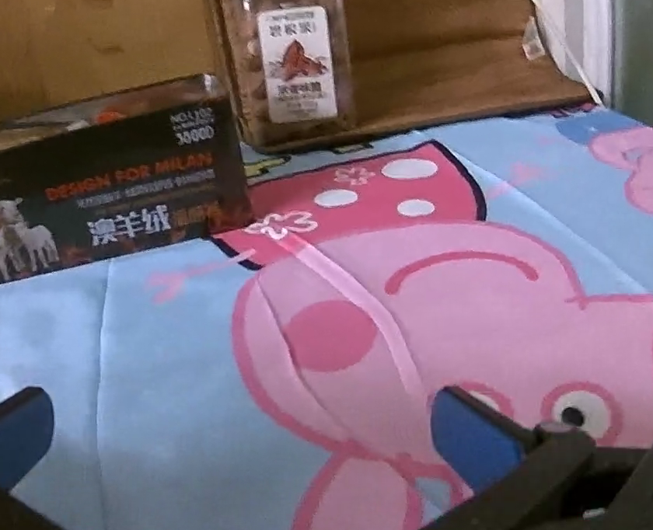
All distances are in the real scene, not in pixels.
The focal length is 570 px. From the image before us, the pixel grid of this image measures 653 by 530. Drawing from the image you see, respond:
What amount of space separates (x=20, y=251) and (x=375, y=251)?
0.215m

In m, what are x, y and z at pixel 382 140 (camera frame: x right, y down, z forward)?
(0.048, -0.103, 0.476)

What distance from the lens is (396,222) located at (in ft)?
1.128

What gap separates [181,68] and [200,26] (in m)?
0.048

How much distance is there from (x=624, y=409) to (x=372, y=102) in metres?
0.425

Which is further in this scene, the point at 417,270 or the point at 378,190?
the point at 378,190

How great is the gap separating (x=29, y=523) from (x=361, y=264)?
256 millimetres

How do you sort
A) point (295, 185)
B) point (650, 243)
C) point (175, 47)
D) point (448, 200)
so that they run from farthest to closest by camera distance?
1. point (175, 47)
2. point (295, 185)
3. point (448, 200)
4. point (650, 243)

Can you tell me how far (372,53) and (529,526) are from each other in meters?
0.581

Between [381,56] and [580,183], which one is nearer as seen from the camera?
[580,183]

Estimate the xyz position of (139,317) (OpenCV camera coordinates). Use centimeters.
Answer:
(-9.4, 2.7, 28.1)

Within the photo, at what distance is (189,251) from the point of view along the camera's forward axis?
335mm

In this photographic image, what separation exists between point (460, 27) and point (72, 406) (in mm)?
570

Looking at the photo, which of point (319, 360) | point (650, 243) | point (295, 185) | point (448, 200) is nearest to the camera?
point (319, 360)

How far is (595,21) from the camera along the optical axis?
0.572m

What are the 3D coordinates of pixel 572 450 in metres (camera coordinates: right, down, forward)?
(0.040, 0.029, 0.084)

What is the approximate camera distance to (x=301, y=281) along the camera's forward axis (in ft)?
0.977

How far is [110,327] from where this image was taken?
276mm

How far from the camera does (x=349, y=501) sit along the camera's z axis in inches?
7.22

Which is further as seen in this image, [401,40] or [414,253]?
[401,40]

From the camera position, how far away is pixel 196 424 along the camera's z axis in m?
0.217

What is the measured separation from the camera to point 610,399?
0.208 metres

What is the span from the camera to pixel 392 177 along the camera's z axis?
1.342 ft
